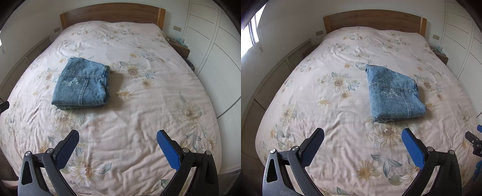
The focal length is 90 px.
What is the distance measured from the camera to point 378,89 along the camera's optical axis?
1.230 ft

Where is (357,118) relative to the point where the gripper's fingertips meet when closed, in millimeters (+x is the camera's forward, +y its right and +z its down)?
(233, -20, 34)

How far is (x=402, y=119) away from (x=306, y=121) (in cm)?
40.4

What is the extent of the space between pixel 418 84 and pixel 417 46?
78.8cm

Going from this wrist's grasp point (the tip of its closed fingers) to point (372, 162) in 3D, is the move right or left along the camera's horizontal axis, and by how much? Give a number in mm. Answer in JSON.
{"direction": "right", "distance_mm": 33}

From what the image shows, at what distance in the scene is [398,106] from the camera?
0.330m

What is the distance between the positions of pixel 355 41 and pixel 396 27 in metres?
0.870

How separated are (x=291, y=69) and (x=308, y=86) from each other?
43.46 inches

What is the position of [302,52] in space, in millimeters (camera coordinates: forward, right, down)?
(1263, -1102, -905)

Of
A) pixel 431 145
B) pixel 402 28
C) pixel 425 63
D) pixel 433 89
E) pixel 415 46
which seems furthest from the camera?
pixel 402 28

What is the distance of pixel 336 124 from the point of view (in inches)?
13.68

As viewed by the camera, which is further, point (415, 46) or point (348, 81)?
point (415, 46)

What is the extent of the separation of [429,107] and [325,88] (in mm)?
552

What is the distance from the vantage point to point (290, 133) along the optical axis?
11.99 inches

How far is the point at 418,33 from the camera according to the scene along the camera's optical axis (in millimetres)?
1003

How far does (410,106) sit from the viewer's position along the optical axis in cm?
33.0

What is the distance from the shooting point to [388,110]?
1.059ft

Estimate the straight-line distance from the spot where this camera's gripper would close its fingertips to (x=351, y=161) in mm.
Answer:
212

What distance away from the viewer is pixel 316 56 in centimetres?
78.4

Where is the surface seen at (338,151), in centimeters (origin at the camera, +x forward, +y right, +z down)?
(28.1, -8.5, 17.6)

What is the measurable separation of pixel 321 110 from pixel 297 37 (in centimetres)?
159.2

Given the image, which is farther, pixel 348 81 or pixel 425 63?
pixel 425 63

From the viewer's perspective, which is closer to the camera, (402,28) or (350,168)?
(350,168)

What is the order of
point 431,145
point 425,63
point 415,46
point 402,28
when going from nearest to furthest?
point 431,145
point 425,63
point 415,46
point 402,28

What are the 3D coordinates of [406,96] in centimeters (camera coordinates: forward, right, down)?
(37.9, 19.9, -2.2)

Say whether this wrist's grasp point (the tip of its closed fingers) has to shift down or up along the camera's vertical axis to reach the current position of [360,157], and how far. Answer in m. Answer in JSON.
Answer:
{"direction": "down", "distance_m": 0.151}

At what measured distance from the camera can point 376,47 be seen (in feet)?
2.617
